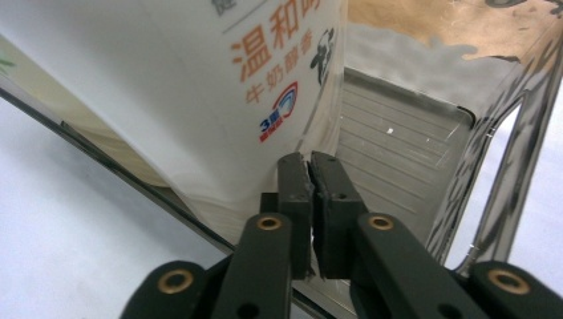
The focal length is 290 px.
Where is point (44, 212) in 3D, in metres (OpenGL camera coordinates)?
(-0.154, -0.034, -0.186)

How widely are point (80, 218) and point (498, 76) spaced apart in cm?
25.8

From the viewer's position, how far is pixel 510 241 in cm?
7.3

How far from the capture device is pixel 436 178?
6.48 inches

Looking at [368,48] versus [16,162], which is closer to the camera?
[368,48]

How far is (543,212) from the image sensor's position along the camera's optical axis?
149 millimetres

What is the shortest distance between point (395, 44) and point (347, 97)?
4.3 cm

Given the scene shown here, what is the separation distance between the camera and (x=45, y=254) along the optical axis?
172mm

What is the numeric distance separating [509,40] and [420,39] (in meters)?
0.04

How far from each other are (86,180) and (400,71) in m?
0.22

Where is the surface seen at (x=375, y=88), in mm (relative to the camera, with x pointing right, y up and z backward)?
(65, 49, -198)

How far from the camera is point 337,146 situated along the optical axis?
18.2cm

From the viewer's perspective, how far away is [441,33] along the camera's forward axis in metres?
0.15

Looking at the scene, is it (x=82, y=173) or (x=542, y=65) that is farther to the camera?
(x=82, y=173)

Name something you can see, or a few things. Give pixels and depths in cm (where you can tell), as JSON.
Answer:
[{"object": "upright handle", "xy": [511, 160], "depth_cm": 9.4}, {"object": "white bottle", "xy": [201, 87]}, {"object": "ribbed tray floor", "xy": [400, 148], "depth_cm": 17.6}]

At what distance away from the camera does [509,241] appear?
75 millimetres

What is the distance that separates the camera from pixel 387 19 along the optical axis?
164 millimetres

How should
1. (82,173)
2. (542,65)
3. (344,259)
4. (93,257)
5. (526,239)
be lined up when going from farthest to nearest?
1. (82,173)
2. (93,257)
3. (526,239)
4. (542,65)
5. (344,259)
